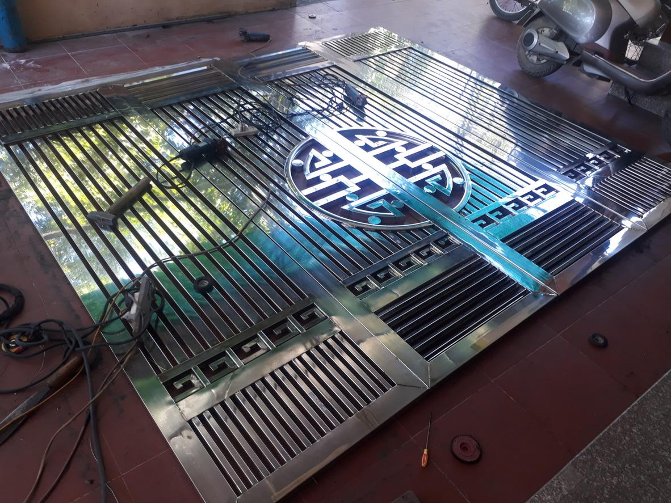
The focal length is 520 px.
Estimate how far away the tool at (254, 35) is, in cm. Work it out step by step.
Edge pixels: (238, 33), (270, 40)
Physical size across the view ~ 26.4 cm
Size in pixels = sqrt((270 - 238)**2 + (40 - 33)**2) = 33 px
Depth = focal length * physical size / size in pixels = 520 * 26.4 / 33 = 416.0 cm
